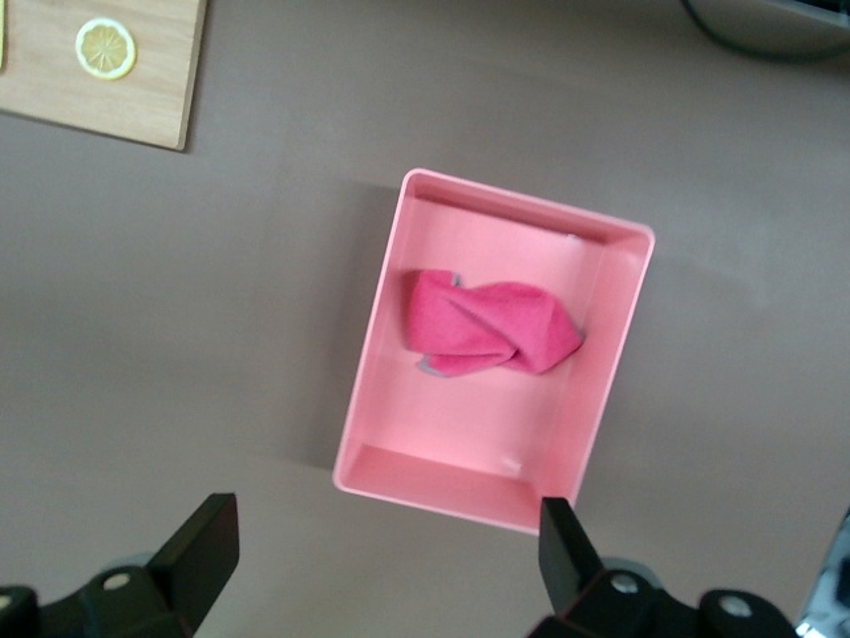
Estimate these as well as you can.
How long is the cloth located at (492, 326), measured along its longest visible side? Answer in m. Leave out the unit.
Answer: 0.197
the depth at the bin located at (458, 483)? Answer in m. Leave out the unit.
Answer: 0.572
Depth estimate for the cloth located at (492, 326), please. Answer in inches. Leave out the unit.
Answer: 20.9
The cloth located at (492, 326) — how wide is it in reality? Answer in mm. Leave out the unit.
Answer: 97
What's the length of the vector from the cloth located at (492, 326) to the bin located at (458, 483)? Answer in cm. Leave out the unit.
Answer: 18.3
